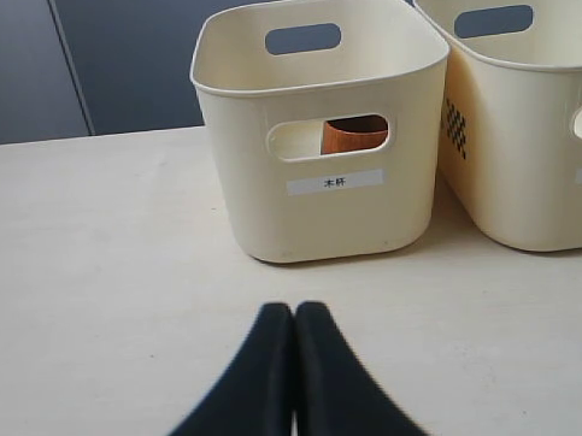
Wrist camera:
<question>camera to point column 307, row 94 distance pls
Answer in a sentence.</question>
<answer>The picture puts point column 307, row 94 at a depth of 14.9 inches.</answer>
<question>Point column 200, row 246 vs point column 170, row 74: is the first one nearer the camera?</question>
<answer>yes</answer>
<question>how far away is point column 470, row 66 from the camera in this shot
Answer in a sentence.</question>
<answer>The camera is separated from point column 470, row 66 by 16.4 inches.</answer>
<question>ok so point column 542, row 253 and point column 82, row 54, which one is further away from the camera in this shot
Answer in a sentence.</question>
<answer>Of point column 542, row 253 and point column 82, row 54, the one farther from the camera is point column 82, row 54.</answer>
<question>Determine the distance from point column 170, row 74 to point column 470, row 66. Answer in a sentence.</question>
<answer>The distance separating point column 170, row 74 and point column 470, row 66 is roughly 28.0 inches.</answer>
